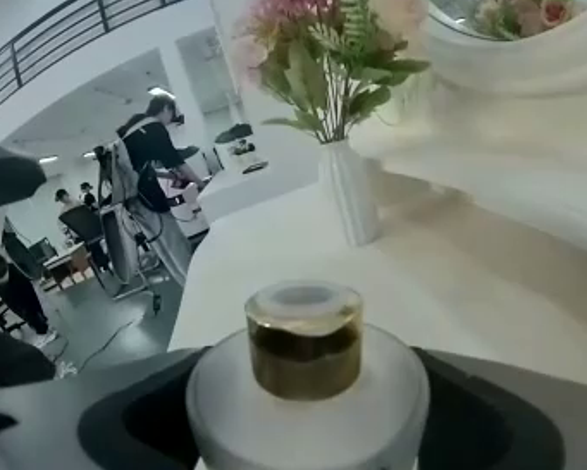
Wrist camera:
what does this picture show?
a wrist camera view of a frosted container with a gold and clear top between dark gripper jaws, at a pale table with a vase of flowers and people in the background.

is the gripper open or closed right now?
it looks open at least partway, with its jaws on either side of the frosted container.

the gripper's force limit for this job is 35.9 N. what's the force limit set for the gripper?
35.9 N

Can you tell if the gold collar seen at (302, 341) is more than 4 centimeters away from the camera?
Yep.

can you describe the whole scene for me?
a frosted container with a gold and clear top sits up close between dark gripper jaws, by a pale curved tabletop. behind it there's a white ribbed vase of pink flowers and part of a round mirror. off to the left, a person stands at another table with equipment around them, more people are further back, and there's a railing up above.

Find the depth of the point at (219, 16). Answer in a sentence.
The distance from the camera to the point at (219, 16) is 84.1 centimeters.

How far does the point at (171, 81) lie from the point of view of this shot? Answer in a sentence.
The photo places the point at (171, 81) at a depth of 267.1 centimeters.

